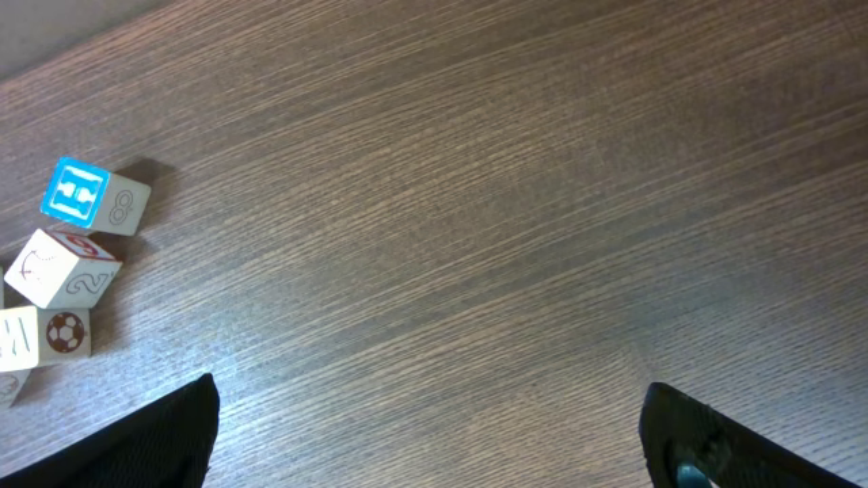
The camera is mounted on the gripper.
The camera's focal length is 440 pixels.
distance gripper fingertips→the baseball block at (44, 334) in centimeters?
~22.2 cm
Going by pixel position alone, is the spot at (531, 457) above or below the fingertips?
below
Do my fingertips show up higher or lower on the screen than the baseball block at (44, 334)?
lower
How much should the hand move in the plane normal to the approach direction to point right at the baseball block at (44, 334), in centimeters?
left 18.9 cm; down 5.8 cm
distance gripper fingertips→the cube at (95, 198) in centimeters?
~21.3 cm
